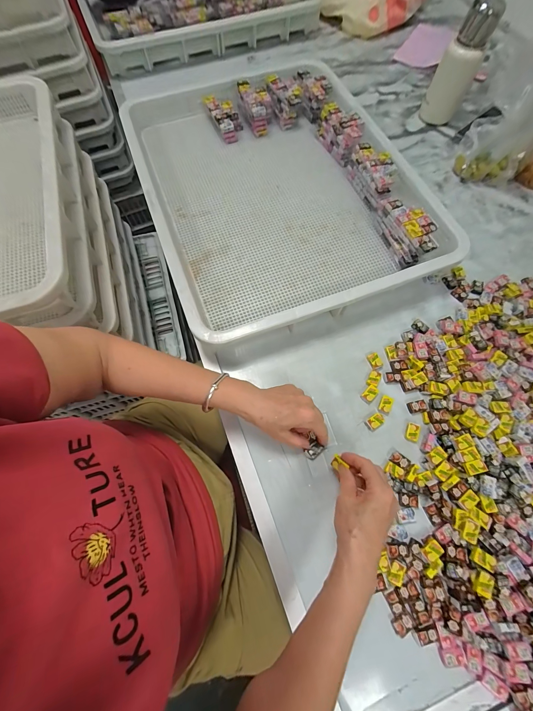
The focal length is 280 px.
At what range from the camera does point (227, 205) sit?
1.820 ft

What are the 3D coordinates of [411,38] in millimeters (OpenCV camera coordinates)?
(426, -931, 874)

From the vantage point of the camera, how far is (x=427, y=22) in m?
0.919

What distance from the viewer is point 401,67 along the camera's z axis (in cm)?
82.4

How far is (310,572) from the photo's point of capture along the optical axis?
1.141 feet

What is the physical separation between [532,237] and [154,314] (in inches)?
34.18

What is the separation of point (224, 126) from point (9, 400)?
2.211ft

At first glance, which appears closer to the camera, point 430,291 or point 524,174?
point 430,291

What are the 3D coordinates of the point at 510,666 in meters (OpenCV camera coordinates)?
(0.275, 0.354, 0.308)

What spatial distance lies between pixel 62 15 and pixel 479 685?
1.272 metres

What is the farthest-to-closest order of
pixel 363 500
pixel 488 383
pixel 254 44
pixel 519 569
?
1. pixel 254 44
2. pixel 488 383
3. pixel 519 569
4. pixel 363 500

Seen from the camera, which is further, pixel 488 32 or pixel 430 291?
pixel 488 32

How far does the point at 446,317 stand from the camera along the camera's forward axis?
49.8 centimetres

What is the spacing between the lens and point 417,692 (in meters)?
0.307

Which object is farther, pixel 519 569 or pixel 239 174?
pixel 239 174

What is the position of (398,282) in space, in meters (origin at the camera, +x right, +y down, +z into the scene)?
(0.208, -0.113, 0.455)

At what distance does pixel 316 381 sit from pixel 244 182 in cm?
43.0

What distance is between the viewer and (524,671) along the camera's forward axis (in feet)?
1.002

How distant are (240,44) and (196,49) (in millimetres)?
137

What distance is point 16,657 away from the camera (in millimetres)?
134

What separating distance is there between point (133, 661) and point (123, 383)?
241 millimetres

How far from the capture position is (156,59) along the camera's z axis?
2.471 ft

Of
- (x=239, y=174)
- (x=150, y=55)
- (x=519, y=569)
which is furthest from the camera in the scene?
(x=150, y=55)
